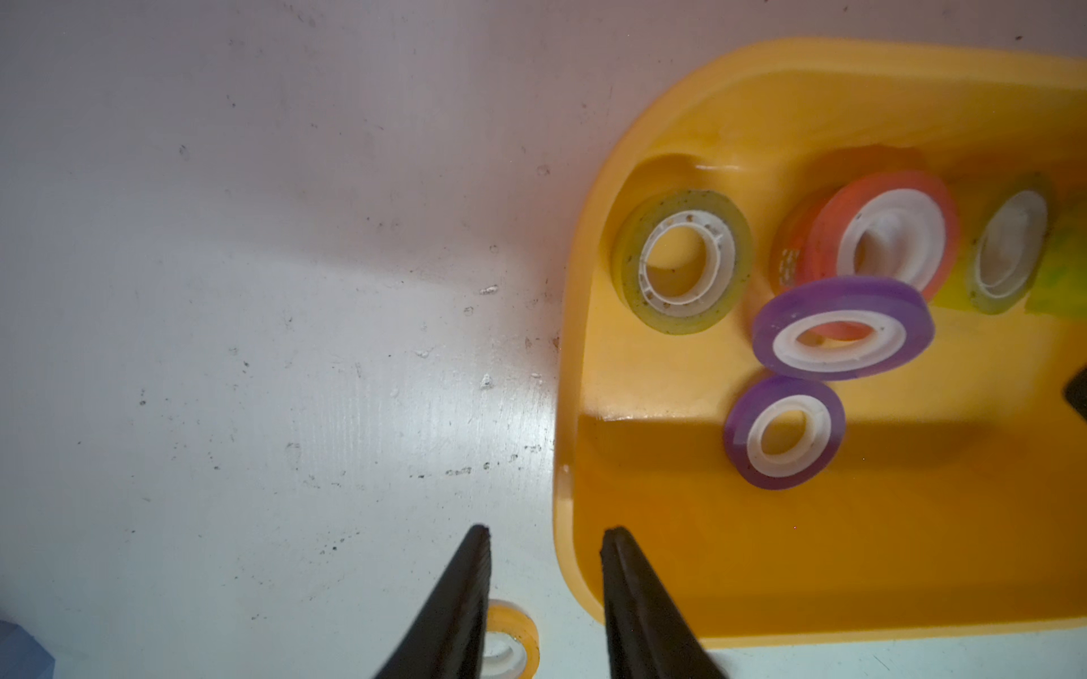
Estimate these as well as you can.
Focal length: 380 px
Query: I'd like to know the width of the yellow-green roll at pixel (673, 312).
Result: 0.052 meters.
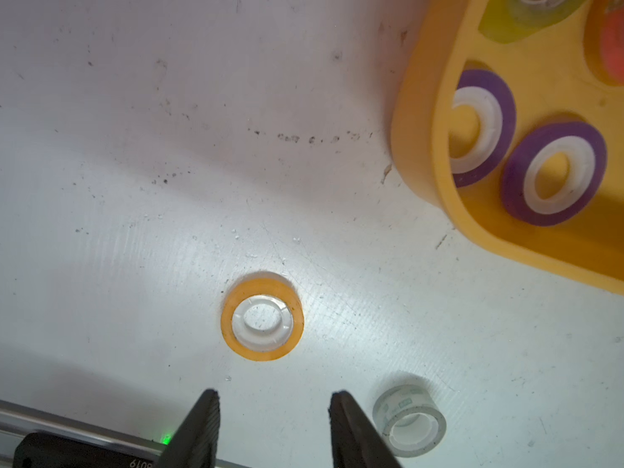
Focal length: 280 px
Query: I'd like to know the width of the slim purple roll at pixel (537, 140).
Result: 0.054 meters.
